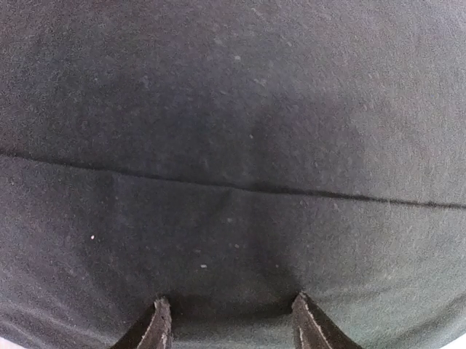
Quick check: fingertips to the black cloth at (222, 156), along the approach axis, how far? Use mm. Number only. 16
How do I reposition the tool tip sideways and up or down so it's aimed at the black cloth at (222, 156)? Use mm. Number only. Count right and up as positive. (-4, 59)
